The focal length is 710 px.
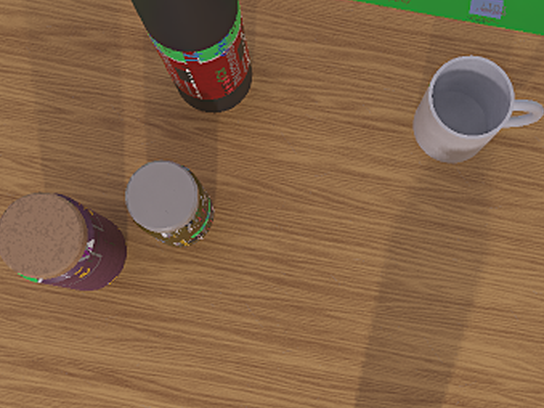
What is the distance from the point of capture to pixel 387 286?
0.66m

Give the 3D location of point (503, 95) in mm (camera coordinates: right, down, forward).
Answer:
(205, -96, 621)

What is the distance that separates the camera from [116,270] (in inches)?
25.72

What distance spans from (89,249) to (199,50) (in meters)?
0.18

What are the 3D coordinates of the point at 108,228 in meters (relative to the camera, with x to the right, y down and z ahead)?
(-0.141, 0.022, 0.621)

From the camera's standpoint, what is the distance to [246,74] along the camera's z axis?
66.3cm

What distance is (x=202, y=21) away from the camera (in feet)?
1.68

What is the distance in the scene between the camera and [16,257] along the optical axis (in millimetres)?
548

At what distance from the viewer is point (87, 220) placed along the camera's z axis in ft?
1.87

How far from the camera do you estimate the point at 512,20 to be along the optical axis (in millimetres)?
1439

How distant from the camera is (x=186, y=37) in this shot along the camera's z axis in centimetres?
52.5

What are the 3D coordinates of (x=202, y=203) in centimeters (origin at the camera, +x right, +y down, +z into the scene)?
(-5.8, 0.0, 60.5)

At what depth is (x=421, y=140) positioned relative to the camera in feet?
2.20
